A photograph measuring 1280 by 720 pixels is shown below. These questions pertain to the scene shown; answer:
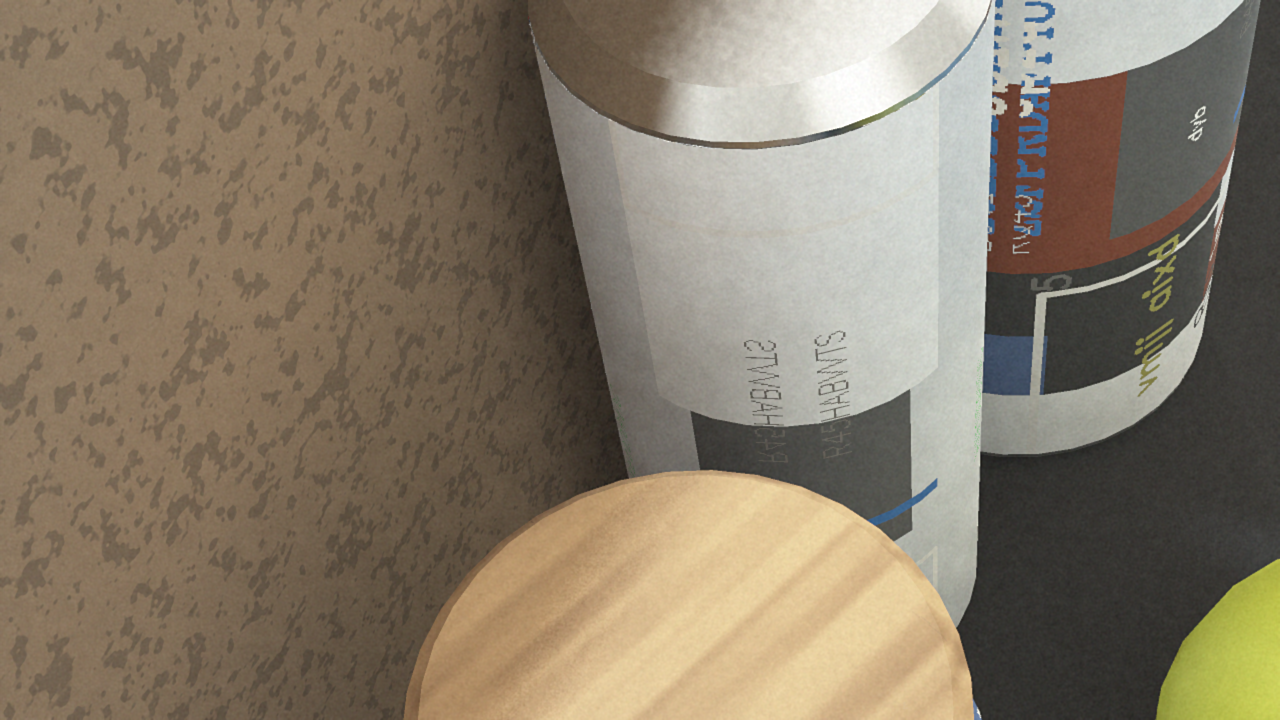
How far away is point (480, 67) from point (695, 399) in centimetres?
4.9

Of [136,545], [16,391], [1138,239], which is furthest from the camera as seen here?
[1138,239]

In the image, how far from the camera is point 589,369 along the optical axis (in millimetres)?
293

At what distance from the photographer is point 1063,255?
28.7 centimetres

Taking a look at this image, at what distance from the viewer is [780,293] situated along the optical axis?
0.23 meters

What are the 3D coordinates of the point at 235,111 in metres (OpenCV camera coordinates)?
(-0.040, -0.024, 0.193)

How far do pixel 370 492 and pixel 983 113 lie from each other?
3.43 inches

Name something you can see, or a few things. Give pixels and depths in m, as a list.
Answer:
- can (789, 243): 0.218 m

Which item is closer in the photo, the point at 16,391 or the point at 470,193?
the point at 16,391

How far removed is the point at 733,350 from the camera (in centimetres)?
23.5

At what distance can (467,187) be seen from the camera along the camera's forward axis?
24.1cm

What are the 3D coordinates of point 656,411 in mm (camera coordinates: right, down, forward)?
(2, 7, 255)

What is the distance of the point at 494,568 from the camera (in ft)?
0.67

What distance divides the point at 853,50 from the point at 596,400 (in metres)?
0.10

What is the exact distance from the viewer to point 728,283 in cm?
22.4

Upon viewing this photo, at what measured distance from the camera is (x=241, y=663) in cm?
22.6

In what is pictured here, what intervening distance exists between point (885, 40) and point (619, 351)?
0.207ft

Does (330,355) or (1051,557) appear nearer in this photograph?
(330,355)
